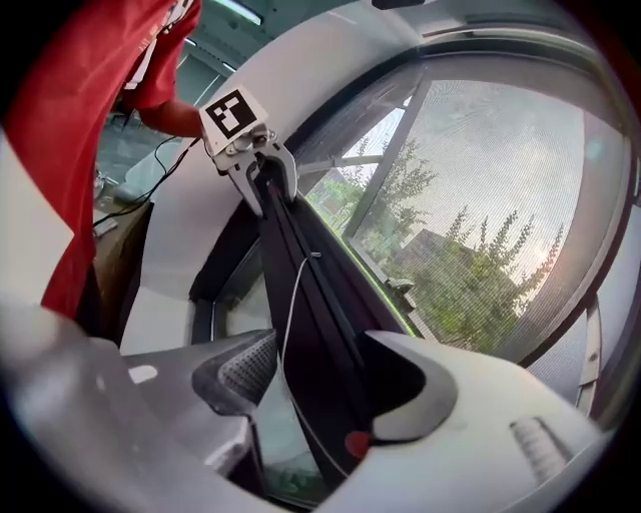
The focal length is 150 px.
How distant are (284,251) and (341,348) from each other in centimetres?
10.2

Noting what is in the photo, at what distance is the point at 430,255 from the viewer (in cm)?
37.4

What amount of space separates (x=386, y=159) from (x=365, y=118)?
6.34 inches

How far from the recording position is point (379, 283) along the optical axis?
1.513ft

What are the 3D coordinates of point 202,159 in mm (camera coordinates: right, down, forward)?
(-316, -264, 313)

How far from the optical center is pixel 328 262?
127 mm

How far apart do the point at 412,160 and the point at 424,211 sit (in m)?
0.189

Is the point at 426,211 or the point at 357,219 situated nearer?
the point at 426,211

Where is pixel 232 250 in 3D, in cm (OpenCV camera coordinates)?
(-32.6, -2.3, 53.1)

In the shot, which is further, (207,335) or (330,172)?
(207,335)

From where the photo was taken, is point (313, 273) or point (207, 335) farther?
point (207, 335)

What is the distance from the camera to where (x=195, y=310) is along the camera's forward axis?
1.976 feet

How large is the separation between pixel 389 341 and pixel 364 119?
586 mm

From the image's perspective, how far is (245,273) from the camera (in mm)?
617

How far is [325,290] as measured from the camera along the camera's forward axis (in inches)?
4.47

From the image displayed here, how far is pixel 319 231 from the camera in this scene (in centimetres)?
14.5

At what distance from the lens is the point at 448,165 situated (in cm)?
31.6
